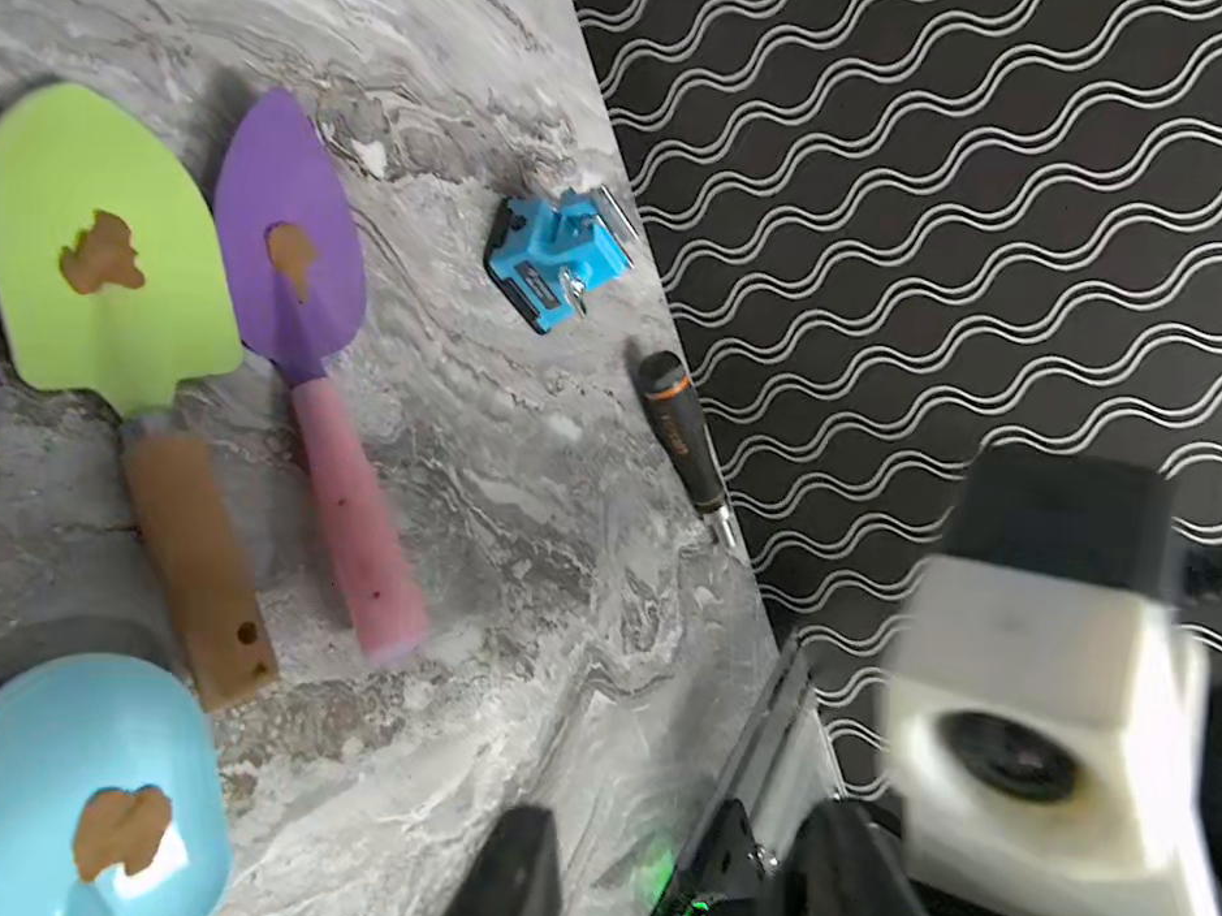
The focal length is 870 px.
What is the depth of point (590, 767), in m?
0.46
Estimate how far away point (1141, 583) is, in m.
0.11
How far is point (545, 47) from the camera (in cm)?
62.5
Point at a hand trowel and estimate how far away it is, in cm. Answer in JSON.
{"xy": [93, 220], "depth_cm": 28.6}
